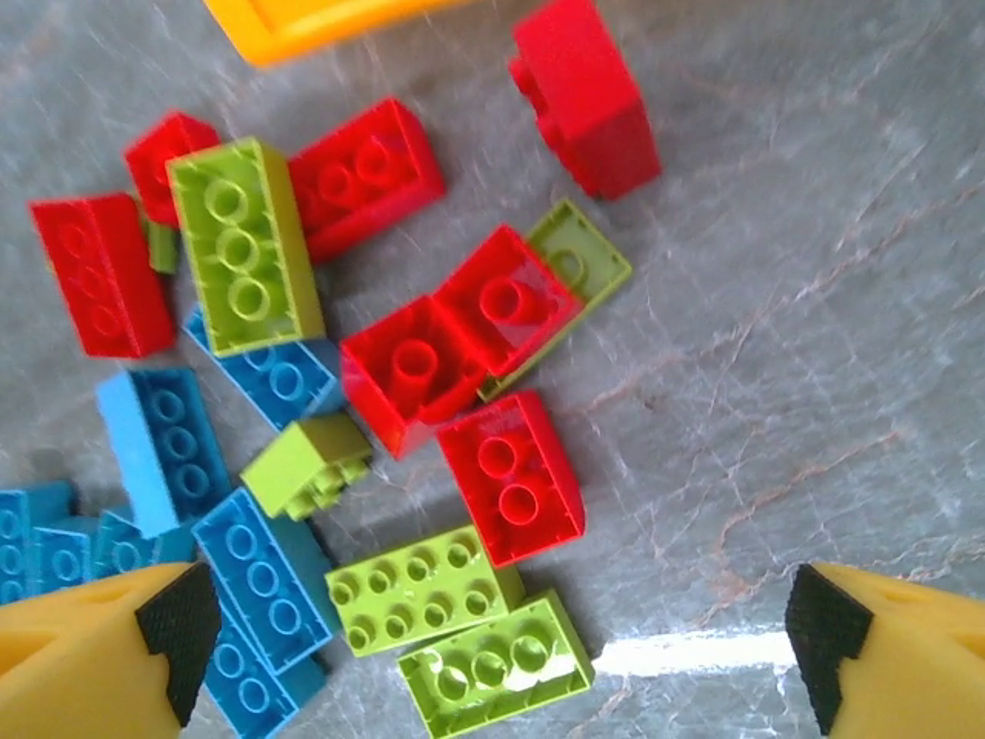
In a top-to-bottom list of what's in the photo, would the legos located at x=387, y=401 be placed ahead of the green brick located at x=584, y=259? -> no
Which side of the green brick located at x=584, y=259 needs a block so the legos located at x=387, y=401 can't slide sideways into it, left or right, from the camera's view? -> left
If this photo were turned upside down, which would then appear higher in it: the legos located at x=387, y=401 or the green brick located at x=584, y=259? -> the legos
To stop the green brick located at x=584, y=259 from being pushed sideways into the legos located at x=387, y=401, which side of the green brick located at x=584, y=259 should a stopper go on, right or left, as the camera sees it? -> left
